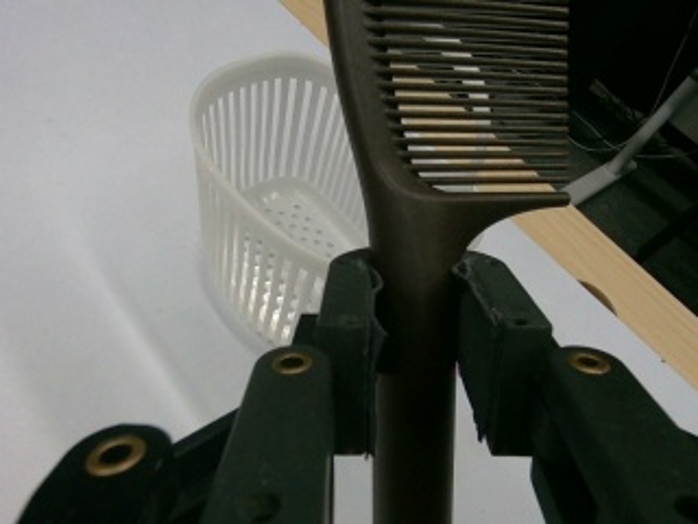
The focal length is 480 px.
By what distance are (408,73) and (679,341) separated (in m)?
0.367

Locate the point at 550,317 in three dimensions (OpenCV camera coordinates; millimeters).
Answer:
(130, 36, 298)

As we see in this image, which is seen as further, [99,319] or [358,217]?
[358,217]

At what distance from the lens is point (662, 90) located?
4.605ft

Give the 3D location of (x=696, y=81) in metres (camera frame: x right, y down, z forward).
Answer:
(0.912, -0.472, 1.185)

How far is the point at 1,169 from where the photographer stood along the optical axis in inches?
10.74

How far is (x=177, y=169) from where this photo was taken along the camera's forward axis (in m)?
0.301

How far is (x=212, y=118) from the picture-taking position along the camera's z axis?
0.744ft

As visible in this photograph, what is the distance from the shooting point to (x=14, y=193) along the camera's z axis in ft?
0.874

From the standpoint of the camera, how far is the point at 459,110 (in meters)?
0.078

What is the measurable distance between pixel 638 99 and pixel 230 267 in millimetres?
1759

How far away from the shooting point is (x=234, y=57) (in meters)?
0.381

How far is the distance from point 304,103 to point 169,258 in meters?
0.112

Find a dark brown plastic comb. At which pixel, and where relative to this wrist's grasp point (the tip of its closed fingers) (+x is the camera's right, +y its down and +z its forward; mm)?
[459, 121], offset (3, -30, -34)

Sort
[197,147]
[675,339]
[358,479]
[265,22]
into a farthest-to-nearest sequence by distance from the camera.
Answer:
1. [265,22]
2. [675,339]
3. [358,479]
4. [197,147]

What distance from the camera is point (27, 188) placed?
269 millimetres

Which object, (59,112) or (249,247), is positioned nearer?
(249,247)

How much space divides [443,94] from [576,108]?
72.84 inches
